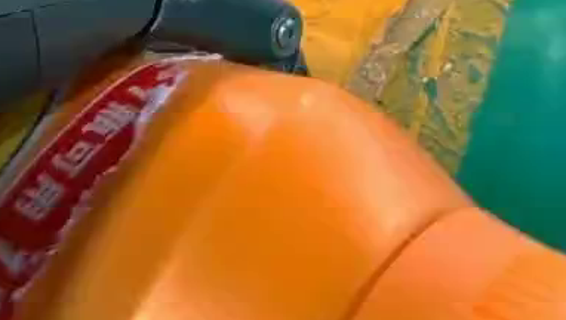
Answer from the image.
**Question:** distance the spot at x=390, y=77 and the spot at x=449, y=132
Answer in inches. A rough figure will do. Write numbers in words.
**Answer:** one inch

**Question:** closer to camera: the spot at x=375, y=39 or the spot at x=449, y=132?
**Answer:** the spot at x=449, y=132

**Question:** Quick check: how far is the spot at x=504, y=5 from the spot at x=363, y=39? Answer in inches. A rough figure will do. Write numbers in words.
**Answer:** two inches

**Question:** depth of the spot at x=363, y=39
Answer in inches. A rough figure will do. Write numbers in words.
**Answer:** nine inches

